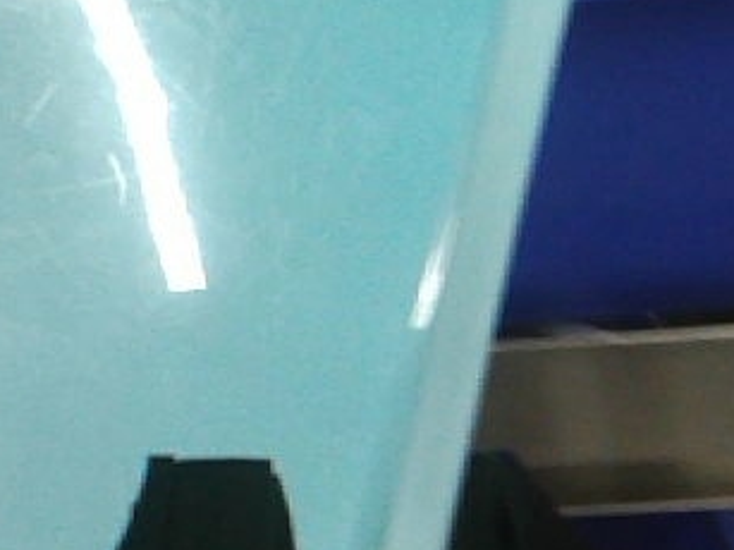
**Where along the depth axis is pixel (142, 338), counting from the camera?
A. 18 cm
B. 72 cm
C. 36 cm
D. 9 cm**
A

**Is it the case that pixel (335, 53) is closer to the camera than pixel (603, 84)?
A. Yes
B. No**
A

**Tell me how far into the scene pixel (295, 479) sits, measured from the camera.
A. 18 cm
B. 36 cm**
A

